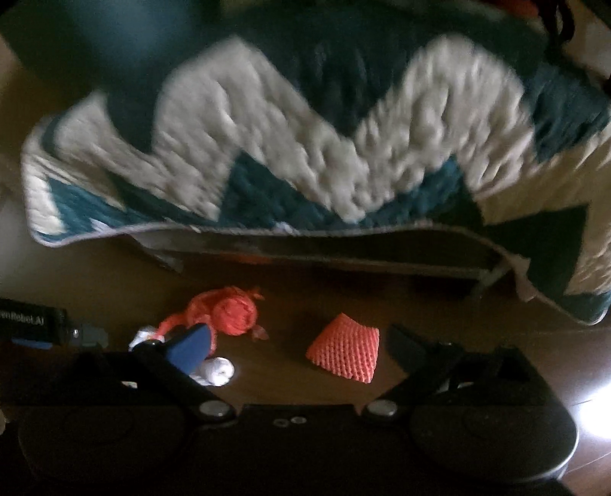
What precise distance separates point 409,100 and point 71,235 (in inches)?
17.10

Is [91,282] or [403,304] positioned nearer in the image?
[403,304]

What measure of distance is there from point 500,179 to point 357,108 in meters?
0.114

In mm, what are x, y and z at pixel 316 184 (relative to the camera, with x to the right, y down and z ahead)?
(9, -51, 194)

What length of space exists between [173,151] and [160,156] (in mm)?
14

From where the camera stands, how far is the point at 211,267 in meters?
0.493

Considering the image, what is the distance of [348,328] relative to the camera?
0.380 meters

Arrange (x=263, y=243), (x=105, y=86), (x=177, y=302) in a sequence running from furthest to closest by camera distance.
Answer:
1. (x=177, y=302)
2. (x=263, y=243)
3. (x=105, y=86)

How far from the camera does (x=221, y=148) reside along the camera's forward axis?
0.174 m

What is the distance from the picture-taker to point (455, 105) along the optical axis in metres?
0.121

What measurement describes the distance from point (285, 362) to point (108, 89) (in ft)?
1.323

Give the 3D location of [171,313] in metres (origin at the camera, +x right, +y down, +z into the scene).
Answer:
(-0.237, 0.099, 0.477)

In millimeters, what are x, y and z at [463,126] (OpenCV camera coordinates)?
(90, -74, 131)

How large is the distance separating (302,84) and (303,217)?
12.1 centimetres

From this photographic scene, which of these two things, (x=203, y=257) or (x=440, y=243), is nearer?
(x=440, y=243)

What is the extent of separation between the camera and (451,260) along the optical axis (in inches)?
12.54

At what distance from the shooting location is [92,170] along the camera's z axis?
0.212 metres

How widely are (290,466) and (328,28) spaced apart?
0.569 feet

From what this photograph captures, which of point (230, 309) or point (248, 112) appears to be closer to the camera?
point (248, 112)

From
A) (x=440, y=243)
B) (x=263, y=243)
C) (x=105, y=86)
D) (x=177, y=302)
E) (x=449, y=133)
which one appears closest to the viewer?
(x=449, y=133)

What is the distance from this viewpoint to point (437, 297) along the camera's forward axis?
0.397 m

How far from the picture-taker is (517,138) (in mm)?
124

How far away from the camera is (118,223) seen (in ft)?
1.032
